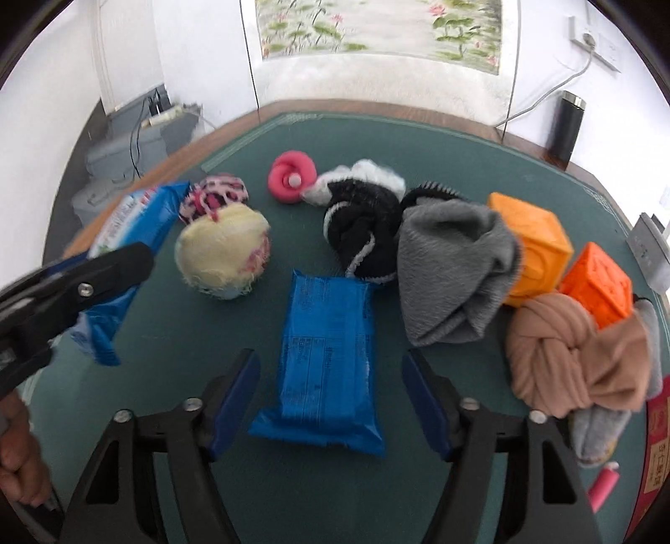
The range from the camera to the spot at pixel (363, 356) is 10.8cm.
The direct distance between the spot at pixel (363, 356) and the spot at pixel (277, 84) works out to 81.5cm.
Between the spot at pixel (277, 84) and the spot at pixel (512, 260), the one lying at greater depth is the spot at pixel (277, 84).
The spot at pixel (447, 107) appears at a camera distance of 49.1cm.
